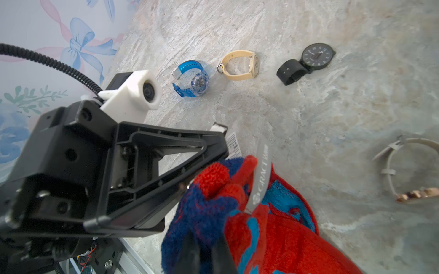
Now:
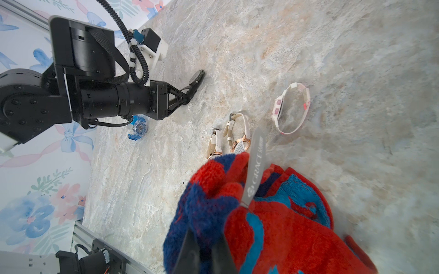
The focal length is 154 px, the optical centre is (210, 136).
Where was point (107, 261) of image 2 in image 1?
[94, 238]
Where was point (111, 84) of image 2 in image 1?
moved
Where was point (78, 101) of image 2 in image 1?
moved
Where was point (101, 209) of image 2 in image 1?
hidden
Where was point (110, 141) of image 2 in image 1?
hidden
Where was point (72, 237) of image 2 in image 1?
hidden
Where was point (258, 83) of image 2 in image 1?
out of view
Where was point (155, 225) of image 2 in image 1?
hidden
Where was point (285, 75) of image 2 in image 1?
out of view
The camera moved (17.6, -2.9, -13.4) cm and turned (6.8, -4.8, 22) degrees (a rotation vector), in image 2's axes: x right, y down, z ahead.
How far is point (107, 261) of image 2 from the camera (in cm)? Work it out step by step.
In image 1: (94, 238)
Lens distortion: small, but non-square pixels can throw off triangulation
Depth ≈ 43.7 cm
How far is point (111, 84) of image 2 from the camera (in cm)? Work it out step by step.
In image 1: it moved, so can't triangulate
Depth ≈ 24.1 cm
